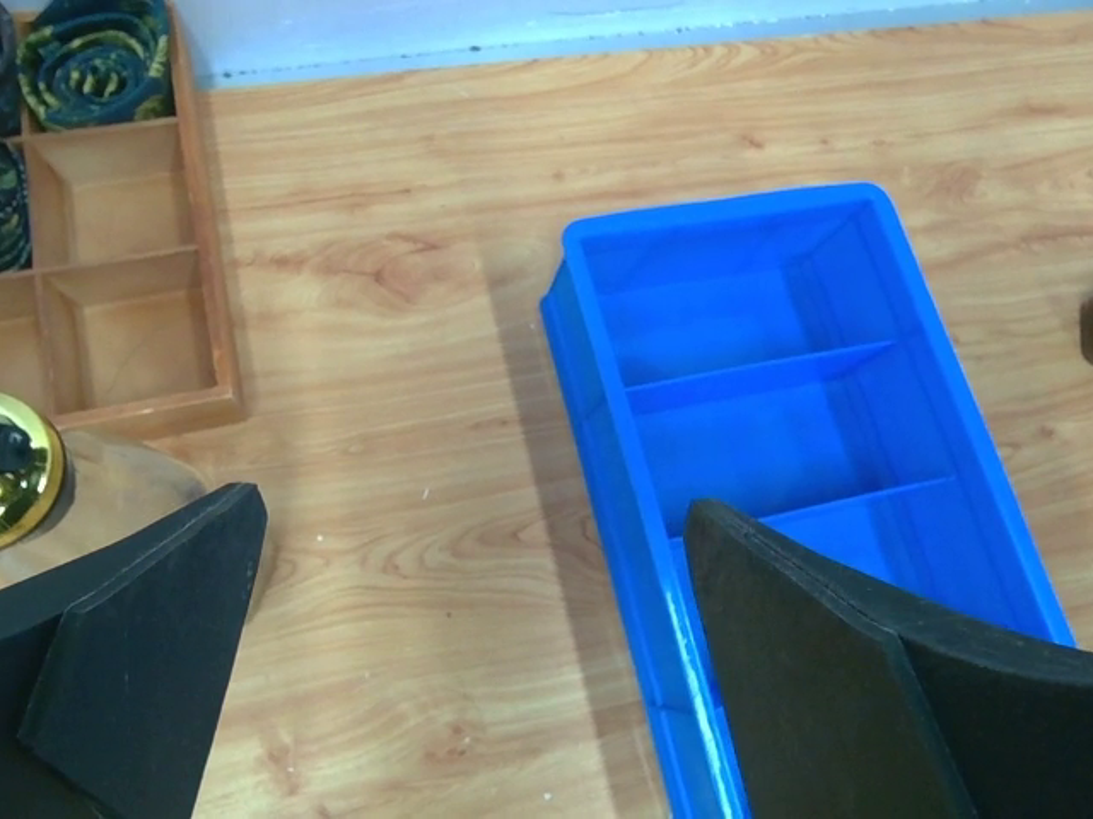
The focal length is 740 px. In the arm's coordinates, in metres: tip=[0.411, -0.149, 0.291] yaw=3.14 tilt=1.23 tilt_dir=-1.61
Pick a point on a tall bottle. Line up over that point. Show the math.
Tall bottle: at (5, 490)
Where the gripper would land: (421, 623)
Offset right in the picture ≈ -0.095 m
Offset up in the picture ≈ 0.001 m
Picture right, in the arm's axes = (cos(yaw), sin(yaw)) = (cos(3.14), sin(3.14)) = (-1.000, 0.002)
Picture up, in the arm's axes = (-sin(yaw), cos(yaw)) = (-0.002, -1.000)
Move = offset right × picture right + offset up × picture up = -0.095 × (-1.000, 0.002) + 0.001 × (-0.002, -1.000) = (0.095, -0.001) m
Goal = tip + move = (0.411, -0.149) + (0.095, -0.001) = (0.506, -0.150) m
Distance to move = √(0.095² + (-0.001)²) = 0.095 m
Lined up before moving (within 0.02 m)? 0.095 ≥ 0.02, so no
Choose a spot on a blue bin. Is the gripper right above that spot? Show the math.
Blue bin: at (765, 391)
Where the gripper would land: (421, 623)
Offset right in the picture ≈ 0.208 m
Offset up in the picture ≈ 0.143 m
Picture right, in the arm's axes = (cos(yaw), sin(yaw)) = (cos(3.14), sin(3.14)) = (-1.000, 0.002)
Picture up, in the arm's axes = (-sin(yaw), cos(yaw)) = (-0.002, -1.000)
Move = offset right × picture right + offset up × picture up = 0.208 × (-1.000, 0.002) + 0.143 × (-0.002, -1.000) = (-0.208, -0.143) m
Goal = tip + move = (0.411, -0.149) + (-0.208, -0.143) = (0.203, -0.292) m
Distance to move = √((-0.208)² + (-0.143)²) = 0.252 m
Lined up (within 0.02 m)? 0.252 ≥ 0.02, so no
